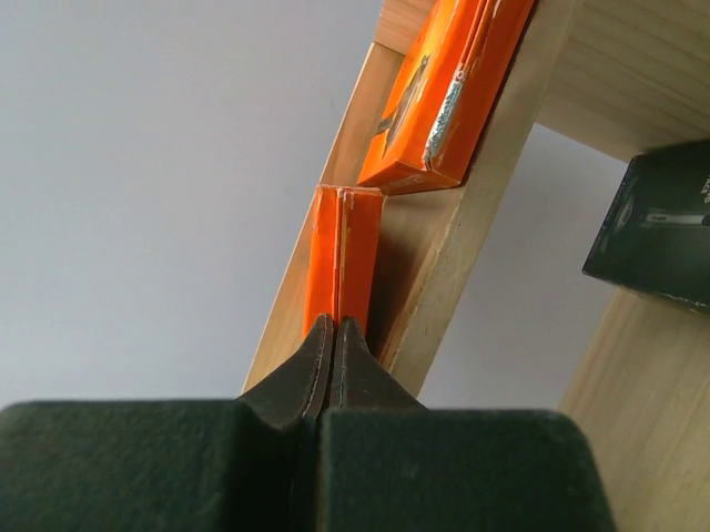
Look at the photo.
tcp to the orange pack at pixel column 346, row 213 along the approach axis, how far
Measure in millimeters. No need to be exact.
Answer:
24
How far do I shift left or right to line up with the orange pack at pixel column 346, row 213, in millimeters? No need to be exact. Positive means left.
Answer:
-3
